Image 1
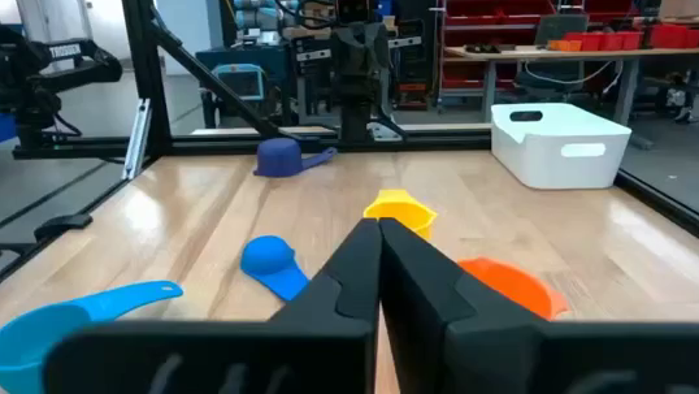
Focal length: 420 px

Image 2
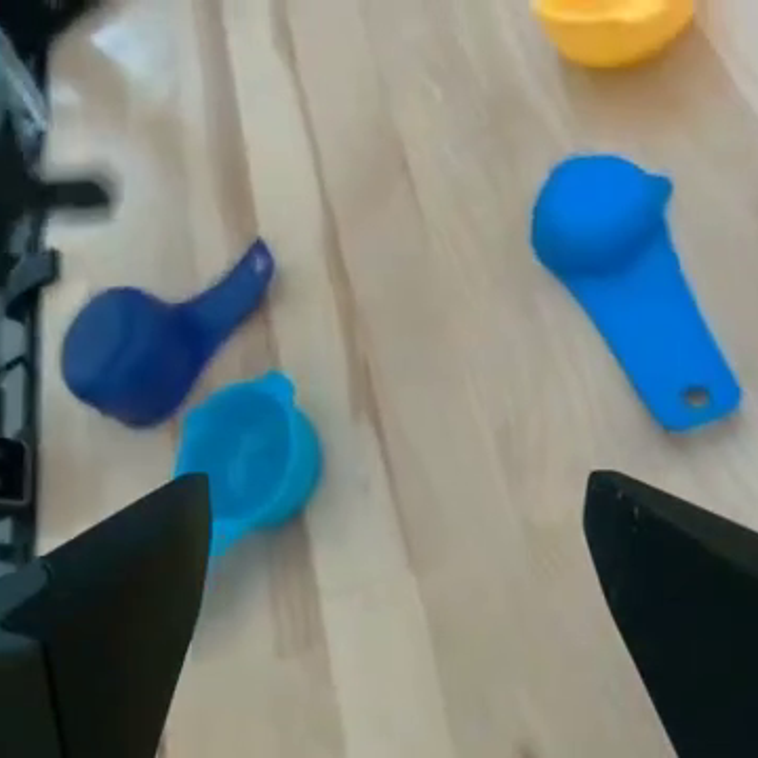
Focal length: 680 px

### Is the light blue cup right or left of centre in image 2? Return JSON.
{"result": "left"}

